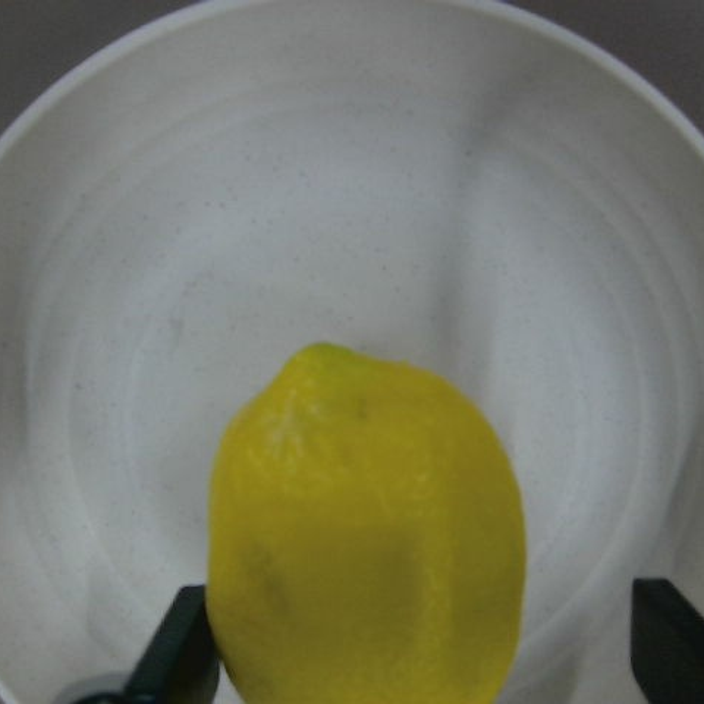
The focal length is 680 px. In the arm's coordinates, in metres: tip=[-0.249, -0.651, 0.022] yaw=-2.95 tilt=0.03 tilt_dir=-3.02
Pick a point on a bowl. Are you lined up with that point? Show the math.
Bowl: pixel (443, 187)
Going straight down, the gripper lands at: (420, 599)
Gap right in the image ~ 0.007 m
Gap up in the image ~ 0.096 m
Image right, in the arm's axes = (cos(yaw), sin(yaw)) = (cos(-2.95), sin(-2.95)) = (-0.982, -0.190)
Image up, in the arm's axes = (-sin(yaw), cos(yaw)) = (0.190, -0.982)
Move = gap right * image right + gap up * image up = 0.007 * (-0.982, -0.190) + 0.096 * (0.190, -0.982) = (0.011, -0.096) m
New position = tip + move = (-0.249, -0.651) + (0.011, -0.096) = (-0.238, -0.747) m
Distance to move = sqrt(0.011**2 + (-0.096)**2) = 0.097 m
Lined up (within 0.02 m)? 0.097 >= 0.02, so no
